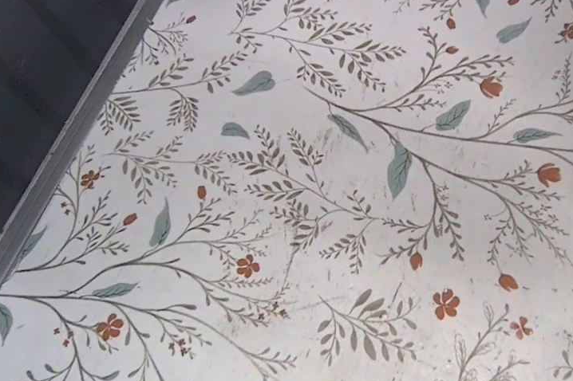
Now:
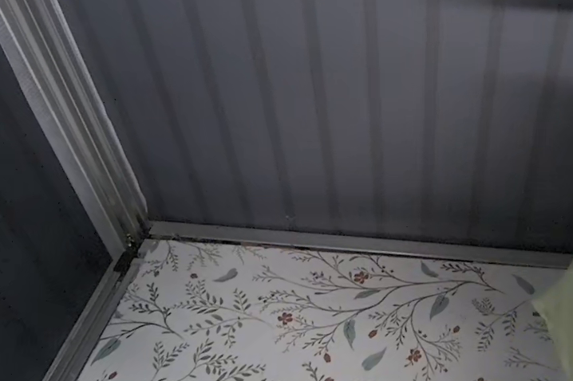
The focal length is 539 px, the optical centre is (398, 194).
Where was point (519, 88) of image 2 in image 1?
out of view
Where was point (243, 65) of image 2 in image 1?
out of view
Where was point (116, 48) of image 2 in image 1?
out of view
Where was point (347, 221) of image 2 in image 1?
out of view
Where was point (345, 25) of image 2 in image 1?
out of view
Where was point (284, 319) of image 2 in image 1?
out of view
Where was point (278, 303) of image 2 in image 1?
out of view
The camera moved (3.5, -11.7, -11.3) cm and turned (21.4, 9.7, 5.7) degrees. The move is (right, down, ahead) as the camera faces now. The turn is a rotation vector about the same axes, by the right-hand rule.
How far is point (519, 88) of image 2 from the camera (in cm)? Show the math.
Match in image 1: out of view, so can't triangulate
Estimated depth: about 51.5 cm
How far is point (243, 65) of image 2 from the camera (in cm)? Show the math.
Match in image 1: out of view, so can't triangulate
Estimated depth: about 53.4 cm
